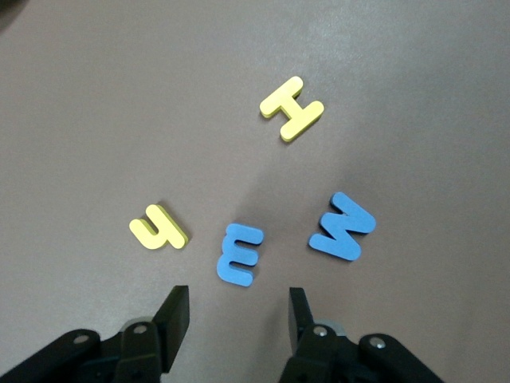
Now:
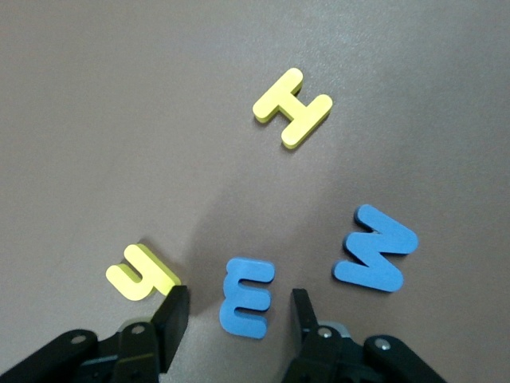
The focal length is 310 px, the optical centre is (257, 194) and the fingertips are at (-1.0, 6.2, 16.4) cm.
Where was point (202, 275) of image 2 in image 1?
[206, 234]
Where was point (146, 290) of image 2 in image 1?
[160, 241]
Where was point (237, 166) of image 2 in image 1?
[242, 150]
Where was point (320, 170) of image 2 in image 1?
[308, 161]
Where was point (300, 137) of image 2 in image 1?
[295, 133]
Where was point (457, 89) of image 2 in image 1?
[423, 109]
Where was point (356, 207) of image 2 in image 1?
[332, 193]
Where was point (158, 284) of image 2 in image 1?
[170, 238]
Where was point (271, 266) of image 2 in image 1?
[261, 233]
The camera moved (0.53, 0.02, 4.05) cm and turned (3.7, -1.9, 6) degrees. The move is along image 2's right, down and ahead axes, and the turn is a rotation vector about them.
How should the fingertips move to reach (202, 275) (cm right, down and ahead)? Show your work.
Match in image 1: (206, 234)
Lens distortion: small
Without the rotation = (206, 234) rotated by (-3.7, 1.9, -6) degrees = (222, 259)
Shift in x = 222 - 202 = 20 px
Pixels from centre = 222 - 257 = -35 px
Depth = (focal length * move right - pixels from centre * move ahead) / shift = (310 * 0.53 - (-35) * 4.05) / 20 = (164.3 - (-141.75)) / 20 = 306.05 / 20 = 15.3 cm
Right of the camera = (x - centre x) * depth / focal length = (202 - 257) * 15.3 / 310 = -2.7 cm
Down from the camera = (y - centre y) * depth / focal length = (275 - 194) * 15.3 / 310 = 4.0 cm
From the fingertips = (right, down, depth) - fingertips = (-2.7, 4.0, 15.3) - (-1.0, 6.2, 16.4) = (-1.7, -2.2, -1.1) cm
Between the fingers? no
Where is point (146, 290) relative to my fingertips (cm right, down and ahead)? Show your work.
Match in image 1: (160, 241)
Lens distortion: small
Without the rotation = (160, 241) rotated by (-3.7, 1.9, -6) degrees = (176, 271)
Shift in x = 176 - 146 = 30 px
Pixels from centre = 176 - 257 = -81 px
Depth = (focal length * move right - pixels from centre * move ahead) / shift = (310 * 0.53 - (-81) * 4.05) / 30 = (164.3 - (-328.05)) / 30 = 492.35 / 30 = 16.4 cm
Right of the camera = (x - centre x) * depth / focal length = (146 - 257) * 16.4 / 310 = -5.9 cm
Down from the camera = (y - centre y) * depth / focal length = (290 - 194) * 16.4 / 310 = 5.1 cm
From the fingertips = (right, down, depth) - fingertips = (-5.9, 5.1, 16.4) - (-1.0, 6.2, 16.4) = (-4.9, -1.1, 0.0) cm
Between the fingers? maybe
